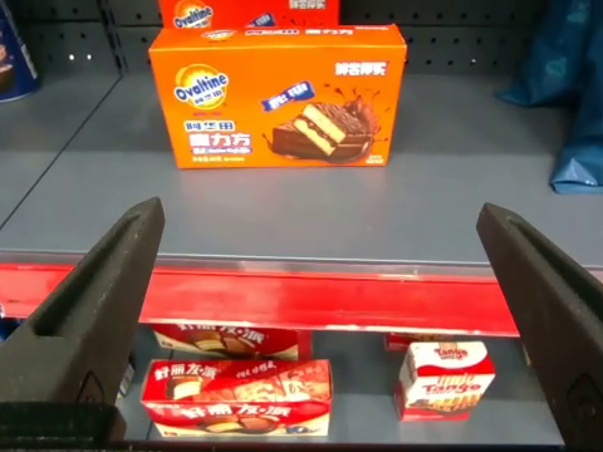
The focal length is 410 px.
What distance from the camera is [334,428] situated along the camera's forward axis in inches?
21.99

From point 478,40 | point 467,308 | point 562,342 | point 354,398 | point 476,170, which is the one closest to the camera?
point 562,342

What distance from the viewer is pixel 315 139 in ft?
1.016

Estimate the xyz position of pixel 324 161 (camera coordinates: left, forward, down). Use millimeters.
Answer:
(-18, 323, -51)

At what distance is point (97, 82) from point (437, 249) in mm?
403

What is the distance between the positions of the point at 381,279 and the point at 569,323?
17.1 cm

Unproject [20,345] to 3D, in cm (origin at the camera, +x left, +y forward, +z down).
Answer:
(5.0, 7.2, 2.1)

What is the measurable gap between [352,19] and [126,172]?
0.908ft

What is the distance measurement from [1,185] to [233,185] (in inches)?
7.44

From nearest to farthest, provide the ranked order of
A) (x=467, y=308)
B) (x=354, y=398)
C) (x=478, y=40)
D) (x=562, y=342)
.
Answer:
(x=562, y=342) < (x=467, y=308) < (x=478, y=40) < (x=354, y=398)

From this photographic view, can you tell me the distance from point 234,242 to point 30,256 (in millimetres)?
136

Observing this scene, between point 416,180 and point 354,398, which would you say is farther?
point 354,398

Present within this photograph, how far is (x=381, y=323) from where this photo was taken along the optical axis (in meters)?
0.264

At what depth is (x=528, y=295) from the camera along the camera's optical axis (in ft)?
0.318

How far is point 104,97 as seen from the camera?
16.68 inches

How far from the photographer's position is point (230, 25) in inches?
15.18

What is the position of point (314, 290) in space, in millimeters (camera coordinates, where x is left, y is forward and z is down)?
(-8, 259, 41)

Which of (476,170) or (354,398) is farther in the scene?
(354,398)

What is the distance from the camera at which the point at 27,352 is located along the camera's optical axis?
0.071m

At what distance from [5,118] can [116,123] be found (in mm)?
120

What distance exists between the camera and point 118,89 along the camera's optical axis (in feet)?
1.428

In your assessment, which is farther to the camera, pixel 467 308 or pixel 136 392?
pixel 136 392

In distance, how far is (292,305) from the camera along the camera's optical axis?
0.867 ft
